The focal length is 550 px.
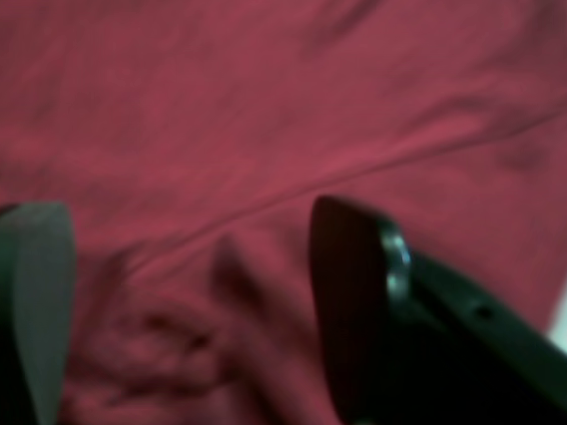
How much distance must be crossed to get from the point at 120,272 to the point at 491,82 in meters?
0.198

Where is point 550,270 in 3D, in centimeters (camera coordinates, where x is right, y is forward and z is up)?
(11.1, 25.4, -2.6)

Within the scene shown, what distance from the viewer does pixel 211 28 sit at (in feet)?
0.715

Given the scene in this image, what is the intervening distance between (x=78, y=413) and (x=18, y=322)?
79 mm

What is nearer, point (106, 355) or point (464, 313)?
point (464, 313)

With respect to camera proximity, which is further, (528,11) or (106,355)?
(528,11)

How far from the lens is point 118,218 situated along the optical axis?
17.0 cm

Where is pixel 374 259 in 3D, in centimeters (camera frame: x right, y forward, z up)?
(1.3, 8.6, -0.7)

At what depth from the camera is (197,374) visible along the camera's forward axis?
6.25 inches

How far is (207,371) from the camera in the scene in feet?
0.526

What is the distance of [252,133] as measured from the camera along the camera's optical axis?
0.683ft

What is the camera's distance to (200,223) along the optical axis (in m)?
0.181

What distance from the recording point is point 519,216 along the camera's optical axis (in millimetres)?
255

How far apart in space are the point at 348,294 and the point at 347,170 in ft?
0.436

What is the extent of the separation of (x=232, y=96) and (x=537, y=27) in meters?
0.181

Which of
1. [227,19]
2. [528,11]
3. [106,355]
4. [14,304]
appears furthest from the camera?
[528,11]

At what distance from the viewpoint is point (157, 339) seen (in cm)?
15.7

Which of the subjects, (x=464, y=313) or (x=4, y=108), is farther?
(x=4, y=108)

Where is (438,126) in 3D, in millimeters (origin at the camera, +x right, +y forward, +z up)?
(63, 251, 36)

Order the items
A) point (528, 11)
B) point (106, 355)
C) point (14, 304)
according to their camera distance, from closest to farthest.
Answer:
point (14, 304) → point (106, 355) → point (528, 11)

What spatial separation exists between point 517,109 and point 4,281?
25.7 centimetres

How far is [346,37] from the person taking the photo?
250 millimetres

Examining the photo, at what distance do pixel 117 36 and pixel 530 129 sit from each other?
190 mm
